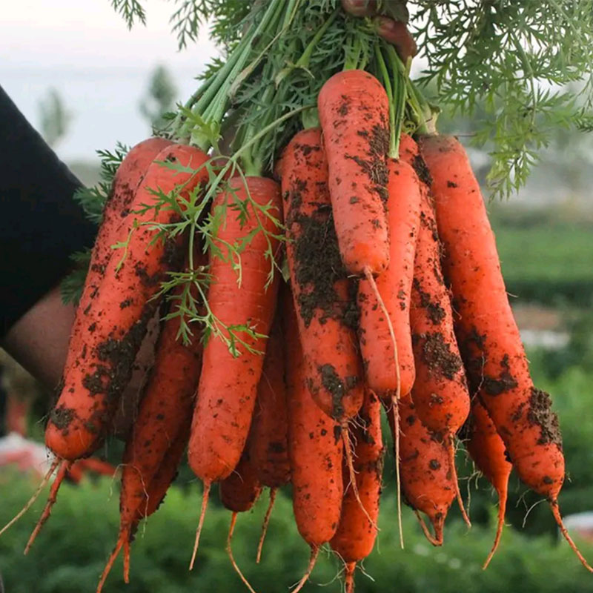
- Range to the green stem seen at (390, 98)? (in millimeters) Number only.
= 749
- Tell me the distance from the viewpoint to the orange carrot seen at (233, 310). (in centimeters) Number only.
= 73.9
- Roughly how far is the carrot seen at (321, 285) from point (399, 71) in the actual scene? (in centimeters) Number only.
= 14.1
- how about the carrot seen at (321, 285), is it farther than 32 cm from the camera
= yes
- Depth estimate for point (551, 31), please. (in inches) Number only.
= 30.1
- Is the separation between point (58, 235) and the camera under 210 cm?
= yes
